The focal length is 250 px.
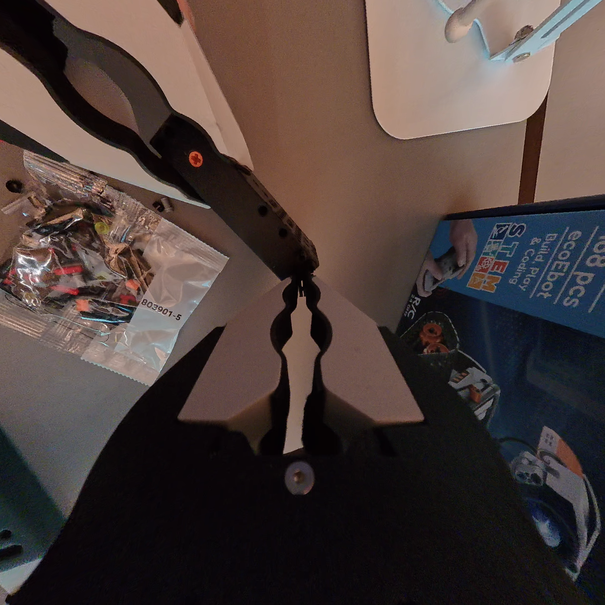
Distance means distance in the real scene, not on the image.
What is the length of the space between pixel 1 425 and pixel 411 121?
1.365 ft

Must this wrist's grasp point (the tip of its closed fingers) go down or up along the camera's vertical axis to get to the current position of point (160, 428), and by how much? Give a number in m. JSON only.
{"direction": "down", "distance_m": 0.045}

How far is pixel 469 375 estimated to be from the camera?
16.9 cm

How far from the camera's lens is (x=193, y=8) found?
0.527 feet

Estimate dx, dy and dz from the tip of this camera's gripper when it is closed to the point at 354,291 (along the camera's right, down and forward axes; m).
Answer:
(0.050, 0.005, 0.092)

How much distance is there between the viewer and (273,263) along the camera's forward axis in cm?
14.9

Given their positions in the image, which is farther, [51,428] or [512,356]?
[51,428]

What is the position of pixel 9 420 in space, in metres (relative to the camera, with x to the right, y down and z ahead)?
(-0.239, 0.096, 0.207)

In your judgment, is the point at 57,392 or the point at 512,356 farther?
the point at 57,392

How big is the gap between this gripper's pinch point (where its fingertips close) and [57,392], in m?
0.23

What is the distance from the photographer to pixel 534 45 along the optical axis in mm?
179

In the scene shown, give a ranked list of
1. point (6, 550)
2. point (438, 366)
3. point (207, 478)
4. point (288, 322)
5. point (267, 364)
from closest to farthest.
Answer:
point (207, 478)
point (267, 364)
point (288, 322)
point (438, 366)
point (6, 550)

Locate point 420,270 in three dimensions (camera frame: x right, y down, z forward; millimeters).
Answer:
(117, -31, 251)

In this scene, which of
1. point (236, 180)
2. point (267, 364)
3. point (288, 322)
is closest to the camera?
point (267, 364)

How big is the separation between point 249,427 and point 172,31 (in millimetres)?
128

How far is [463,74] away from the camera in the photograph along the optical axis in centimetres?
20.5

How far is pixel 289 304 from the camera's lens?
0.11 meters

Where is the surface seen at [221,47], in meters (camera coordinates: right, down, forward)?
(-0.054, -0.170, 0.169)

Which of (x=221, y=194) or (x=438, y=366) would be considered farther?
(x=438, y=366)

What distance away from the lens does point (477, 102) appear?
0.21m

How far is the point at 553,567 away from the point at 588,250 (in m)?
0.15

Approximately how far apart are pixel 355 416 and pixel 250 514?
0.03m

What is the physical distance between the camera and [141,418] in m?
0.06

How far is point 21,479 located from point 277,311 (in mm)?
294

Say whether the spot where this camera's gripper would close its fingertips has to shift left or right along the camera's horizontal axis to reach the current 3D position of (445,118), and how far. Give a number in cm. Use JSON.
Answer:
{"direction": "right", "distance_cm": 11.9}

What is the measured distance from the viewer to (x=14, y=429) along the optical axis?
8.26 inches

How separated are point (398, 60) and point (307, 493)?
272 millimetres
